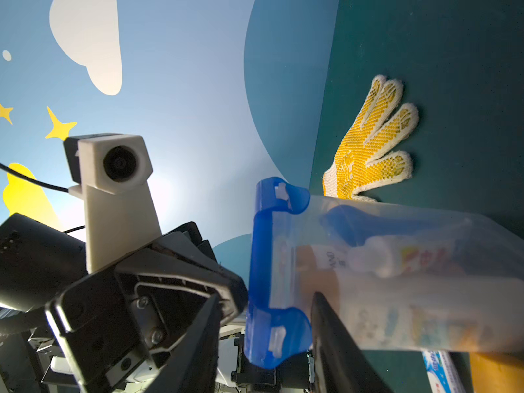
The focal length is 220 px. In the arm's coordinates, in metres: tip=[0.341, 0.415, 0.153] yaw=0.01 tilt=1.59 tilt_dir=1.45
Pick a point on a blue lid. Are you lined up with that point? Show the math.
Blue lid: at (278, 334)
Where the gripper would land if lowered vertically: (389, 325)
Offset right in the image ≈ -0.002 m
Offset up in the image ≈ -0.009 m
Image right, in the arm's axes = (cos(yaw), sin(yaw)) = (cos(0.01), sin(0.01)) = (1.000, 0.010)
Image up, in the arm's axes = (-sin(yaw), cos(yaw)) = (-0.010, 1.000)
Move = offset right * image right + offset up * image up = -0.002 * (1.000, 0.010) + (-0.009) * (-0.010, 1.000) = (-0.002, -0.009) m
Goal = tip + move = (0.341, 0.415) + (-0.002, -0.009) = (0.339, 0.406) m
Length of the move = sqrt((-0.002)^2 + (-0.009)^2) = 0.009 m
Lined up (within 0.02 m)? 0.009 < 0.02, so yes
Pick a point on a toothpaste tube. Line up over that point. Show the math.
Toothpaste tube: at (444, 380)
Where the gripper would land if lowered vertically: (389, 325)
Offset right in the image ≈ -0.068 m, ignoring height (the point only appears right of the landing spot because of the viewpoint)
Offset up in the image ≈ 0.028 m, ignoring height (the point only appears below the landing spot because of the viewpoint)
Image right, in the arm's axes = (cos(yaw), sin(yaw)) = (cos(0.01), sin(0.01)) = (1.000, 0.010)
Image up, in the arm's axes = (-sin(yaw), cos(yaw)) = (-0.010, 1.000)
Move = offset right * image right + offset up * image up = -0.068 * (1.000, 0.010) + 0.028 * (-0.010, 1.000) = (-0.068, 0.027) m
Goal = tip + move = (0.341, 0.415) + (-0.068, 0.027) = (0.273, 0.442) m
Length of the move = sqrt((-0.068)^2 + 0.027^2) = 0.073 m
Lined up before the move (within 0.02 m)? 0.073 >= 0.02, so no
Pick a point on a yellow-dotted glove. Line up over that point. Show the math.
Yellow-dotted glove: at (361, 171)
Where the gripper would land if lowered vertically: (389, 325)
Offset right in the image ≈ 0.017 m, ignoring height (the point only appears left of the landing spot because of the viewpoint)
Offset up in the image ≈ 0.209 m
Image right, in the arm's axes = (cos(yaw), sin(yaw)) = (cos(0.01), sin(0.01)) = (1.000, 0.010)
Image up, in the arm's axes = (-sin(yaw), cos(yaw)) = (-0.010, 1.000)
Move = offset right * image right + offset up * image up = 0.017 * (1.000, 0.010) + 0.209 * (-0.010, 1.000) = (0.015, 0.209) m
Goal = tip + move = (0.341, 0.415) + (0.015, 0.209) = (0.356, 0.624) m
Length of the move = sqrt(0.015^2 + 0.209^2) = 0.210 m
Lined up before the move (within 0.02 m)? 0.210 >= 0.02, so no
